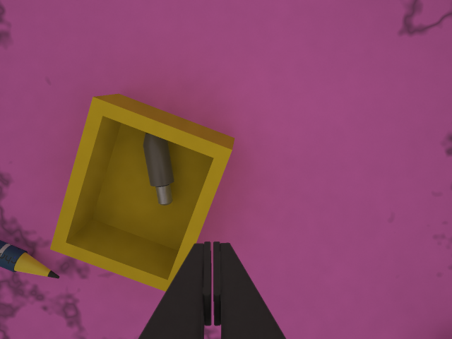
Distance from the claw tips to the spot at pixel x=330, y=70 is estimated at 151mm.
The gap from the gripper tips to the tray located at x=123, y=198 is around 140mm.
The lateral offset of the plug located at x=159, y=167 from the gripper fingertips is 33mm left.
